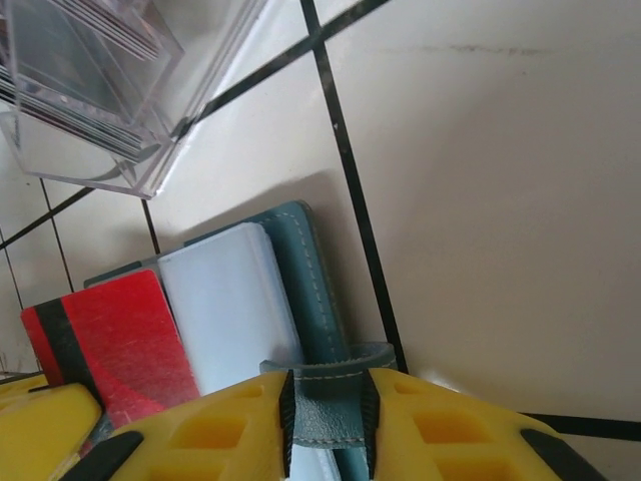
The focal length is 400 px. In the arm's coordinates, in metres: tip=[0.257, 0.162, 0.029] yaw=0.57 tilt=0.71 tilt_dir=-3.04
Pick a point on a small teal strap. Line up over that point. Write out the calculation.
Small teal strap: pixel (323, 374)
Spot straight below the gripper: (338, 384)
Error right in the image ≈ -0.003 m
Error up in the image ≈ 0.002 m
Image right, in the arm's axes = (cos(yaw), sin(yaw)) = (cos(0.57), sin(0.57)) = (0.842, 0.540)
Image up, in the arm's axes = (-sin(yaw), cos(yaw)) = (-0.540, 0.842)
Move = error right × image right + error up × image up = -0.003 × (0.842, 0.540) + 0.002 × (-0.540, 0.842) = (-0.004, 0.000) m
Goal = tip + move = (0.257, 0.162) + (-0.004, 0.000) = (0.253, 0.162) m
Length of the move = √((-0.004)² + 0.000²) = 0.004 m
Already lined up (within 0.02 m)? 0.004 < 0.02, so yes
